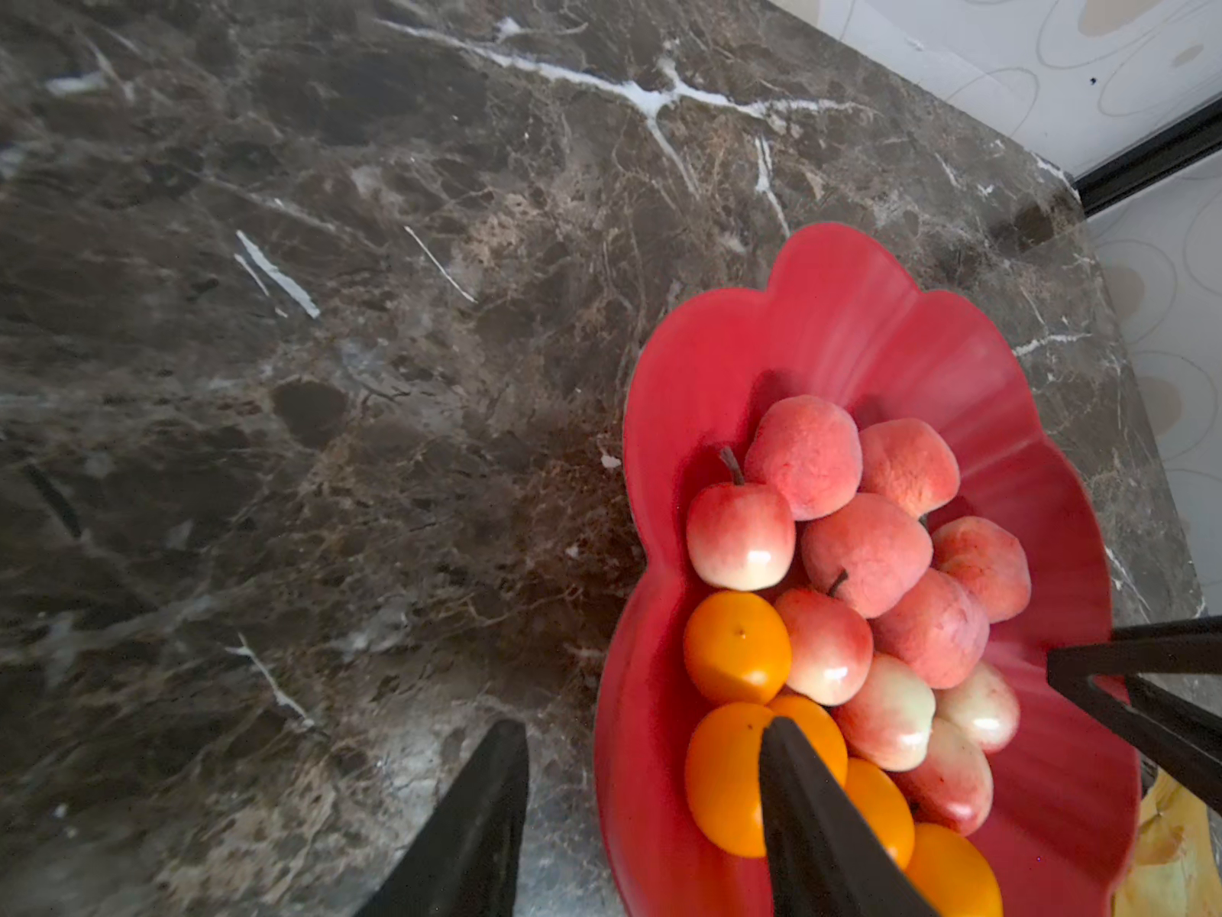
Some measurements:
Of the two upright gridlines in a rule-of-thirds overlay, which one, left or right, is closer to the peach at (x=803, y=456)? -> right
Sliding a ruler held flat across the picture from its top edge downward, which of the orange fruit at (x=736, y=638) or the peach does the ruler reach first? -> the peach
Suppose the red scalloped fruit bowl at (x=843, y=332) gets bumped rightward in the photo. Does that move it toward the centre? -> no
